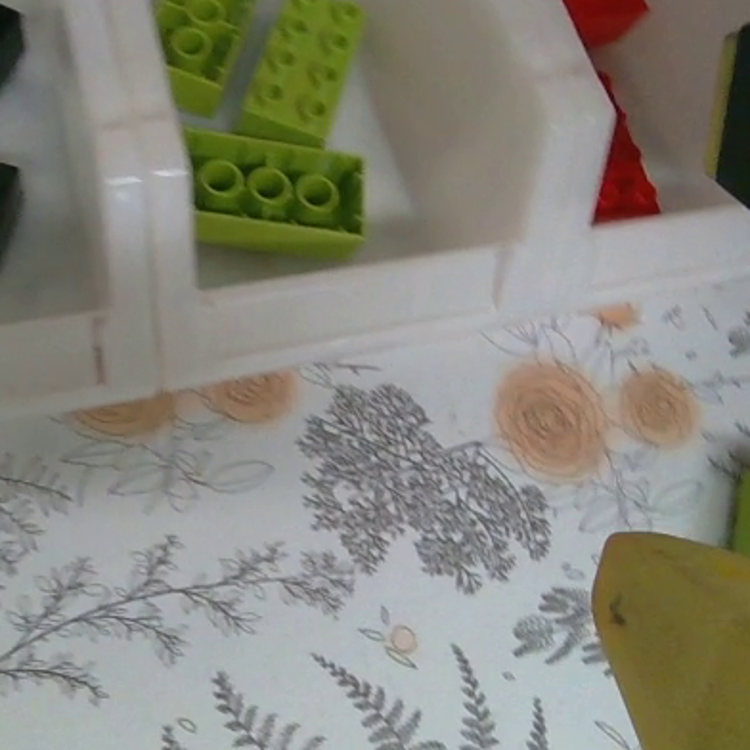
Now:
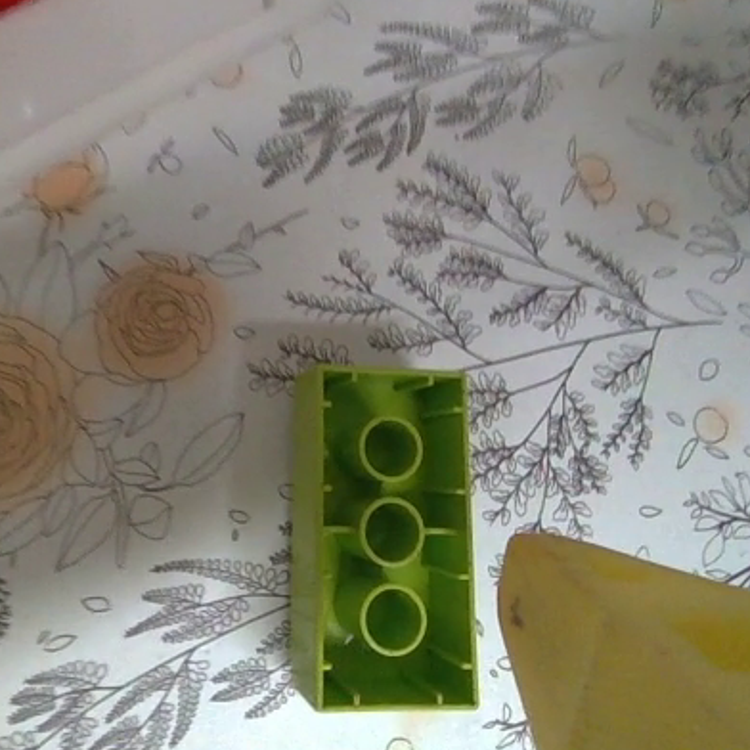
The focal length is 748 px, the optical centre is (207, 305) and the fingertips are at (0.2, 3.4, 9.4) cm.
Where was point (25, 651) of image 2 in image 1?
[554, 571]
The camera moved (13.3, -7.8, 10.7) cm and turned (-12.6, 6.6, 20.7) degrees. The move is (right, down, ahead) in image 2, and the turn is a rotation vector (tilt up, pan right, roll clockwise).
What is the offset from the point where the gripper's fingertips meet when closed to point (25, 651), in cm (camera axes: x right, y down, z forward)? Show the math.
Same point in image 1: (554, 571)
Lens distortion: small
With the camera's turn undone = (554, 571) rotated by (12.6, -6.6, -20.7) degrees = (483, 280)
Disparity in x = 483 - 25 = 458 px
Pixels from centre = 483 - 207 = 276 px
Depth = (focal length * move right - pixels from centre * move ahead) / disparity = (748 * 13.3 - 276 * 10.7) / 458 = (9948.4 - 2953.2) / 458 = 6995.2 / 458 = 15.3 cm
Right of the camera = (x - centre x) * depth / focal length = (25 - 207) * 15.3 / 748 = -3.7 cm
Down from the camera = (y - centre y) * depth / focal length = (651 - 305) * 15.3 / 748 = 7.1 cm
From the fingertips = (right, down, depth) - fingertips = (-3.7, 7.1, 15.3) - (0.2, 3.4, 9.4) = (-3.9, 3.7, 5.9) cm
Would closing now pinch that exact spot? no
